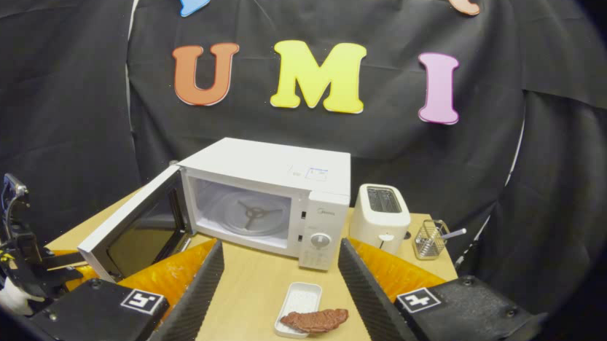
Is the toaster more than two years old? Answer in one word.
Unknown
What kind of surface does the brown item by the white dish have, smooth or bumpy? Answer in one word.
Bumpy
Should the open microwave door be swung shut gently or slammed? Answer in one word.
Gently
Need depth of the round knob at column 320, row 240 from the camera. Give it in cm.
about 47.9 cm
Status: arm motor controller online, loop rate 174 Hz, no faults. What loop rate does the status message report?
The status message reports a loop rate of 174 Hz.
